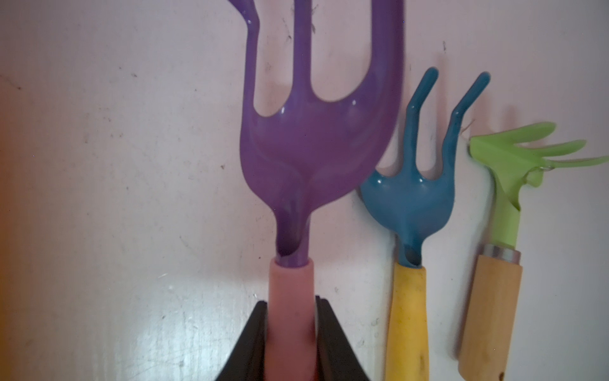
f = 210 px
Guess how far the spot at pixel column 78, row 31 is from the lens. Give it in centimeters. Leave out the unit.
10.6
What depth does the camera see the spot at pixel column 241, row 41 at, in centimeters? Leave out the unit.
12.2
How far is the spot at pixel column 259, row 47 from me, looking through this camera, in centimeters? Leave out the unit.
12.4
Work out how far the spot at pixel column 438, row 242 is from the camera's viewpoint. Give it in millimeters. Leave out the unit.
153
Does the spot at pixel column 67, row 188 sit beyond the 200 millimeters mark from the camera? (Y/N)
N
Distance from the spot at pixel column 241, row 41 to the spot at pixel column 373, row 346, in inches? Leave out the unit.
7.8
